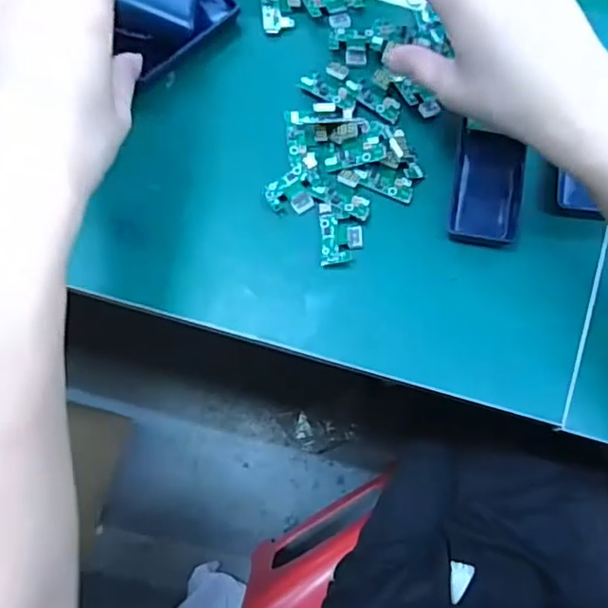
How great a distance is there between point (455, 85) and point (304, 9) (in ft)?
0.483

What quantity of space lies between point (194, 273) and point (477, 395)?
19.8cm

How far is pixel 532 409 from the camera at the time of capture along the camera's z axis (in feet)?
1.116

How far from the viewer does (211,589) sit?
3.209ft

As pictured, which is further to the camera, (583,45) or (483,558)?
(483,558)

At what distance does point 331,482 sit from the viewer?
1.059 meters

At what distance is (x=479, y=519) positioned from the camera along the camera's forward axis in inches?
17.48

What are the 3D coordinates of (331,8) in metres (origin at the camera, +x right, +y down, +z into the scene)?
(0.022, -0.192, 0.409)

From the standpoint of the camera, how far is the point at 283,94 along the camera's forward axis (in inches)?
15.89

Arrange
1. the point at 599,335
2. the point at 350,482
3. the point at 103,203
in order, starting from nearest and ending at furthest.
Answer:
the point at 599,335 < the point at 103,203 < the point at 350,482

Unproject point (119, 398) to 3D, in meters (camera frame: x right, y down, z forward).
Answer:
(-0.332, 0.181, 1.086)

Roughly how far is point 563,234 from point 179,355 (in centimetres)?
84.5

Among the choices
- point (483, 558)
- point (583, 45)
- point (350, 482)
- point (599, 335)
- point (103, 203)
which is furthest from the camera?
point (350, 482)

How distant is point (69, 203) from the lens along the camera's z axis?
299 mm

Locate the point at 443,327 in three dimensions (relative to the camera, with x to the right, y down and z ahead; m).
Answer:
(0.093, 0.016, 0.365)

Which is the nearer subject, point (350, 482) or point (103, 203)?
point (103, 203)

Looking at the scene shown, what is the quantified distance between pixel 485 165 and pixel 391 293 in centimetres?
10.3

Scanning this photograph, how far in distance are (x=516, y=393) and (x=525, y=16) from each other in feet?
0.677

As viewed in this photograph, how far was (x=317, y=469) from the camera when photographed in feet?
3.498

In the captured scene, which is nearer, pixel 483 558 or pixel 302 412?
pixel 483 558

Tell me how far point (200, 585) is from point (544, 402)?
0.853m

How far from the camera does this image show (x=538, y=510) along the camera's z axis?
0.411 metres

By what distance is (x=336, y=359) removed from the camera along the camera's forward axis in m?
0.357
